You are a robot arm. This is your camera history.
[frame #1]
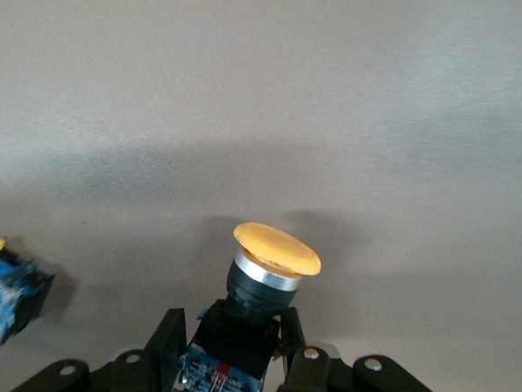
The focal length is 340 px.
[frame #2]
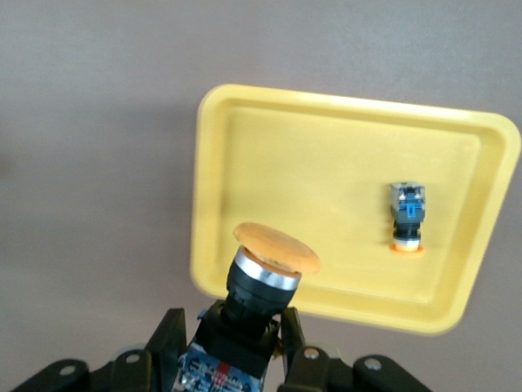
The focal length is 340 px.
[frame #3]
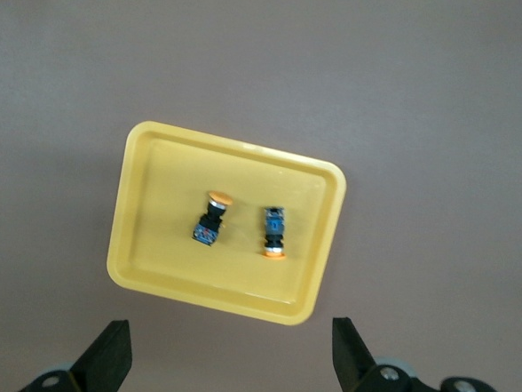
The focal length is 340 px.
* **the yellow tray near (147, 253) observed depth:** 55.4 centimetres.
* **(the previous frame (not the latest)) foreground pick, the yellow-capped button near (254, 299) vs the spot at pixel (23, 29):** The yellow-capped button near (254, 299).
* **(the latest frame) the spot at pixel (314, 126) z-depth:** 52.3 centimetres.
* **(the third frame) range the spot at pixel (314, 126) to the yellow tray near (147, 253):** 33.3 centimetres.
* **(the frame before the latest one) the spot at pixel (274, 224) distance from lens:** 43.1 centimetres.
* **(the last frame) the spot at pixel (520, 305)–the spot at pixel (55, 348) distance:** 78.0 centimetres.
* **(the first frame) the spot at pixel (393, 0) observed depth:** 16.0 centimetres.
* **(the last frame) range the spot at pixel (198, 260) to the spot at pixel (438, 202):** 38.8 centimetres.
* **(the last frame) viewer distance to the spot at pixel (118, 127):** 52.8 centimetres.
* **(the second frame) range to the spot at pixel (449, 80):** 35.8 centimetres.
